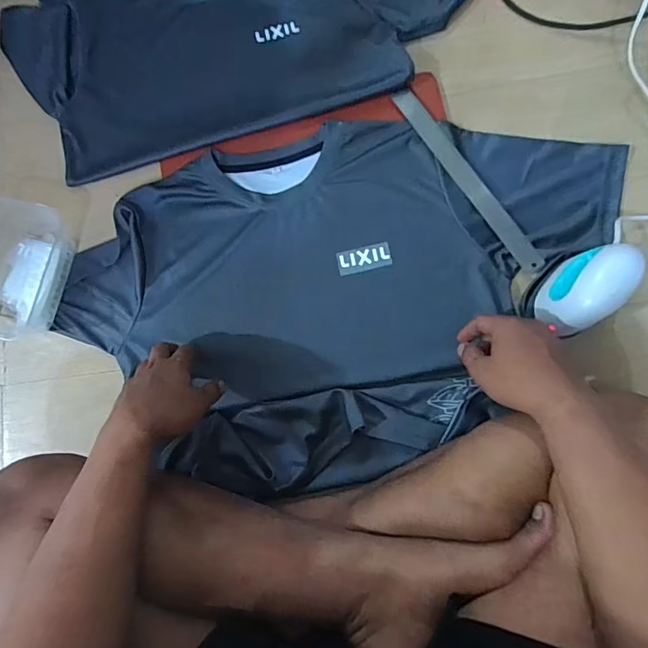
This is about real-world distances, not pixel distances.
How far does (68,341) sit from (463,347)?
0.49 meters

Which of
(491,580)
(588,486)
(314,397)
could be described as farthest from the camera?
(314,397)

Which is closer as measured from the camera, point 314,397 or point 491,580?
point 491,580

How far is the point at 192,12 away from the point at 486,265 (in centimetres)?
53.4

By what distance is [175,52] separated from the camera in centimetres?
62.5

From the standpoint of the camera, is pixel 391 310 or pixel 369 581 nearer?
pixel 369 581

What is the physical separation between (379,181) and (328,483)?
1.235 feet

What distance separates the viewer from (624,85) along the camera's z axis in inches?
24.72

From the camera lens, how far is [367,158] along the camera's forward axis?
0.60 metres

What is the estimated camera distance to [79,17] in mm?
625

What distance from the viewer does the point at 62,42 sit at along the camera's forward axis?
615 millimetres

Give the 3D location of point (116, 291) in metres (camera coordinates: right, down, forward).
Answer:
(-0.280, -0.044, 0.593)

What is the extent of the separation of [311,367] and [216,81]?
0.42 m

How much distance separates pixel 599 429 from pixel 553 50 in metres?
0.51

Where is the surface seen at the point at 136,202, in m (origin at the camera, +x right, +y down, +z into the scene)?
(-0.251, -0.163, 0.588)

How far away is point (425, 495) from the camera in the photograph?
472mm

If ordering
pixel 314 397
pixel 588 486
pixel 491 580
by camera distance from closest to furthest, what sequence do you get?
pixel 588 486 < pixel 491 580 < pixel 314 397

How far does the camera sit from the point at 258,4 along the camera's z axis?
2.090 ft

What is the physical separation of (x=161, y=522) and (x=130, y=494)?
0.05m

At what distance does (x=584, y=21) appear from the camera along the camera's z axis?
25.44 inches

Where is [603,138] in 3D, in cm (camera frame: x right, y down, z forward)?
(33.7, -23.0, 61.3)

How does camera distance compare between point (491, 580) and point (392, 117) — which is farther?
point (392, 117)

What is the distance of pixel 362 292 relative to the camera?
0.60 m
